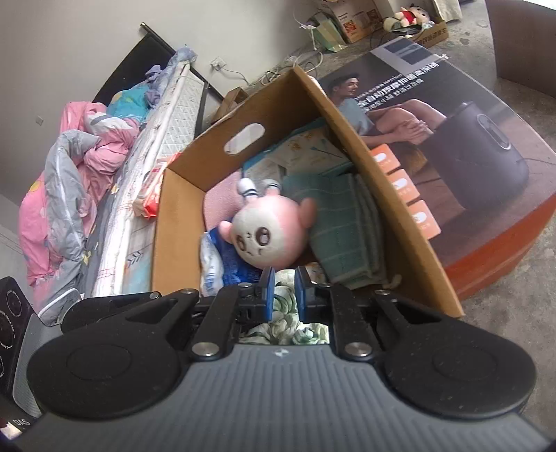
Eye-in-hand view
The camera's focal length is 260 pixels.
(1) Tell me the distance from the viewpoint to the large printed carton located at <452, 122>. In millimeters, please.
Solution: 338 millimetres
(2) Any plush in view? (yes/no)
Solution: yes
